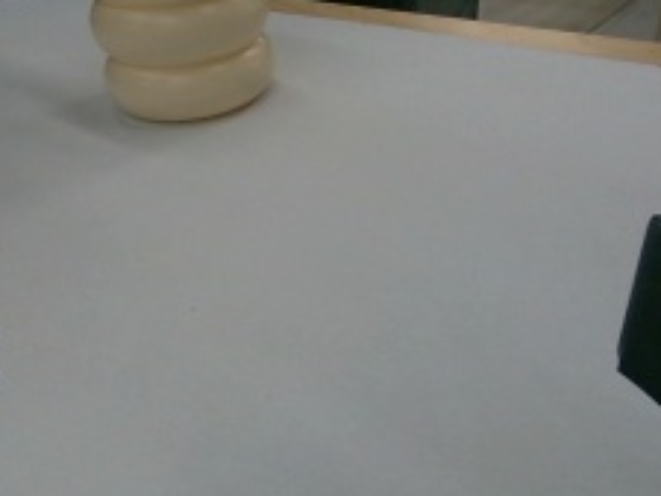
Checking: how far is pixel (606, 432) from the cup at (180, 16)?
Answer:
~0.268 metres
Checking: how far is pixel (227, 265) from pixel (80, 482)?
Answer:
~0.102 metres
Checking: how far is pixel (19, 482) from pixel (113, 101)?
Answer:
~0.279 metres
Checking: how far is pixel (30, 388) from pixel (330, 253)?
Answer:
~0.119 metres
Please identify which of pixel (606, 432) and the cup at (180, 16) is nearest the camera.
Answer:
Pixel (606, 432)
